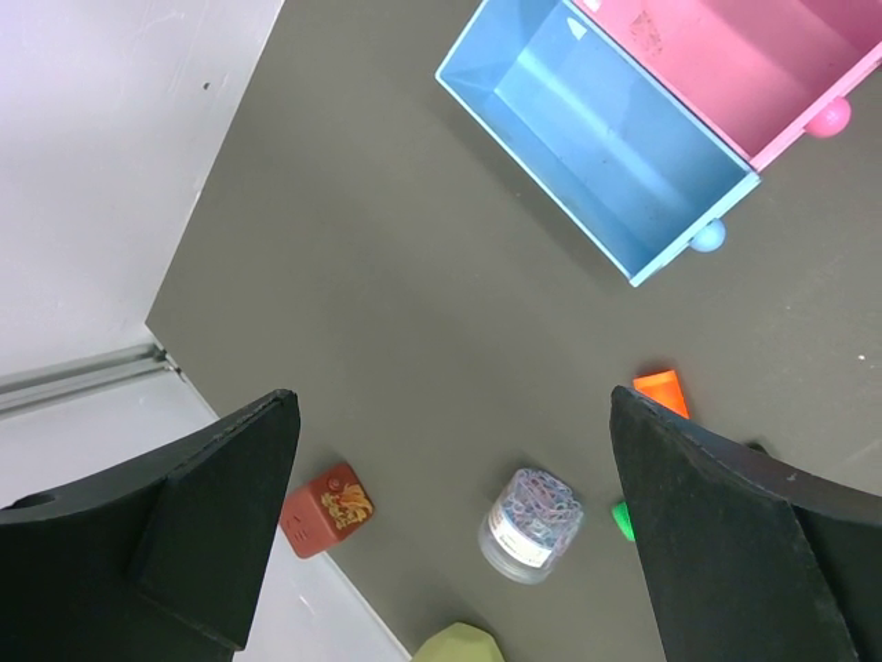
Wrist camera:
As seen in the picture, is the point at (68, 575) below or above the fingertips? Below.
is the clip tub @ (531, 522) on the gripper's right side Yes.
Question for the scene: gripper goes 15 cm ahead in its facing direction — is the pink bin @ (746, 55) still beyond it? Yes.
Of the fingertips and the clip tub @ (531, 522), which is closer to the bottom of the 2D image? The clip tub @ (531, 522).
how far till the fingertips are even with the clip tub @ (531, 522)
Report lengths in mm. 55 mm.
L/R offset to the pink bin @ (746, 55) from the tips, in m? Right: 0.162 m.
